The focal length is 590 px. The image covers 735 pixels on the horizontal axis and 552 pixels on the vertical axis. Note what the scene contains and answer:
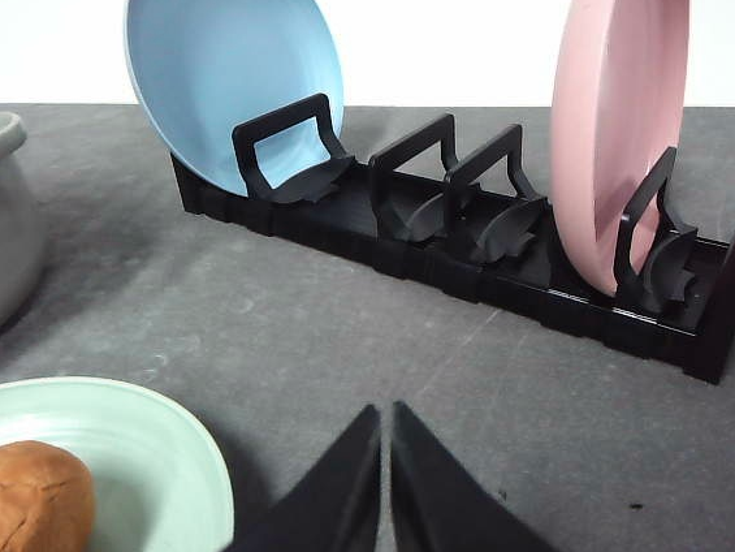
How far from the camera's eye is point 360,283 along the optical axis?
0.391 metres

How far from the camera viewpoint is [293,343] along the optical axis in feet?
1.120

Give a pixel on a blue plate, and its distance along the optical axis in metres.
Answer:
[215,69], 0.467 metres

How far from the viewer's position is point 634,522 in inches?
9.16

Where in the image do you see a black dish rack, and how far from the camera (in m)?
(478, 251), 0.363 m

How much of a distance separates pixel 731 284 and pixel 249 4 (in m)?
0.407

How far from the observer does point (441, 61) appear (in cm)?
68.4

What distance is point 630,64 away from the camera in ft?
1.151

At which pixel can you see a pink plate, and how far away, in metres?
(613, 116), 0.349 metres

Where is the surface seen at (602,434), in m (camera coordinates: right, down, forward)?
(0.110, 0.074, 0.272)

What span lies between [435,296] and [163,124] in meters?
0.221

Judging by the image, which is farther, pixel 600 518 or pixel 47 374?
pixel 47 374

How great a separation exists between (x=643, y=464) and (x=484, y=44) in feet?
1.750

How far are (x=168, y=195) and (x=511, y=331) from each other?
1.097 ft

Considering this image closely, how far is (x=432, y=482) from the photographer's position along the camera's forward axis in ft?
0.294

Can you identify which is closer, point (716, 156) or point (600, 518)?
point (600, 518)

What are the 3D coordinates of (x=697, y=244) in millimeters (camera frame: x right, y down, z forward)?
(215, -21, 380)

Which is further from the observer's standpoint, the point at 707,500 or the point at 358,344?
the point at 358,344

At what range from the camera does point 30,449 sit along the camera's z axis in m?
0.217

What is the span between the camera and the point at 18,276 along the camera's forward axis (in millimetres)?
350
